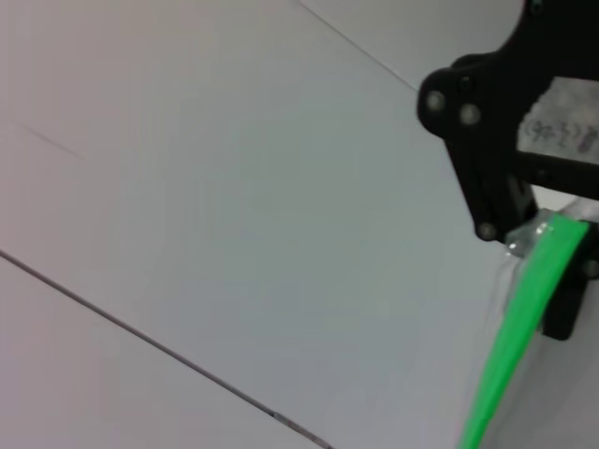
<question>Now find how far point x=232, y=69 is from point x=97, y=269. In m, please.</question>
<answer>0.163 m.</answer>
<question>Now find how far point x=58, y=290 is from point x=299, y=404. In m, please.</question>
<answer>0.159 m.</answer>
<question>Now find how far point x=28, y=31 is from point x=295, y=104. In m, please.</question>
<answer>0.174 m.</answer>
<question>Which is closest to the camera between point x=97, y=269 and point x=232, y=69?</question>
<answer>Point x=97, y=269.</answer>
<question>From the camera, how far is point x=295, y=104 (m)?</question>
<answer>0.407 m.</answer>
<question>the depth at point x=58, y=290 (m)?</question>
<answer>0.314 m.</answer>
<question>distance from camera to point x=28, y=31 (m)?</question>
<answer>0.337 m.</answer>
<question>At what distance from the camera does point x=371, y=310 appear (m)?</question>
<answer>0.394 m.</answer>
